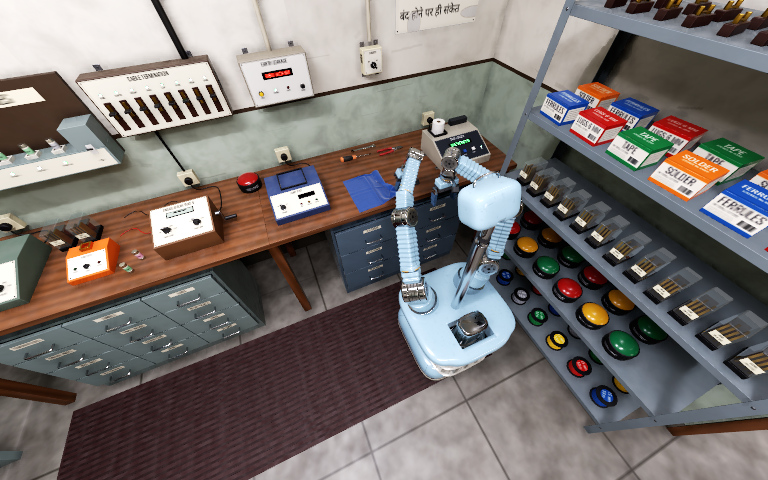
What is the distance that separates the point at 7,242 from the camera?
3.966 feet

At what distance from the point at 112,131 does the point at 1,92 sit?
0.30 m

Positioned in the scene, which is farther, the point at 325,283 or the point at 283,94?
the point at 325,283

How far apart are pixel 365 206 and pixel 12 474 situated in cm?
234.0

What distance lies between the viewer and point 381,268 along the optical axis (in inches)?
75.94

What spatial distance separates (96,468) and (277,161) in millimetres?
1921

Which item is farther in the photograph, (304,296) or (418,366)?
(304,296)

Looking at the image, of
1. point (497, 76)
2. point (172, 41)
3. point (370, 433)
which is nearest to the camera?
point (172, 41)

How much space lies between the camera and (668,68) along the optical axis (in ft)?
3.39

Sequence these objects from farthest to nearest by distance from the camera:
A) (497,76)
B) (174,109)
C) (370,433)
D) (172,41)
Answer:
(497,76) → (370,433) → (174,109) → (172,41)

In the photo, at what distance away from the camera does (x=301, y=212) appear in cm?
138.4

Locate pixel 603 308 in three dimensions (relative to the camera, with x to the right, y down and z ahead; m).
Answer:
(1.068, 0.333, 1.318)

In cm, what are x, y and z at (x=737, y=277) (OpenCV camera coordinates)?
(136.5, 14.5, 104.6)

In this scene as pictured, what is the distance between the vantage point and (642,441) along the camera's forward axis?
1.46 meters

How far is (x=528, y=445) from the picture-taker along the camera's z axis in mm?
1459

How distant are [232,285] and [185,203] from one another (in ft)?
1.63

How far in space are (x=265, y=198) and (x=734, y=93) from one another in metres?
1.95

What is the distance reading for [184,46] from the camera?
1.15 metres

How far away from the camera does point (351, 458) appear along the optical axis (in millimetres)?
1441

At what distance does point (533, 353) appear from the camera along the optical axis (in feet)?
5.75

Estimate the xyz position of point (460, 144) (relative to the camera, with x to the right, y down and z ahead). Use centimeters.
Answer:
(46.0, -57.4, 162.7)

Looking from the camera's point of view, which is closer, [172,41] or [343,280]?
[172,41]

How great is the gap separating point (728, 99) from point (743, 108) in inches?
2.05
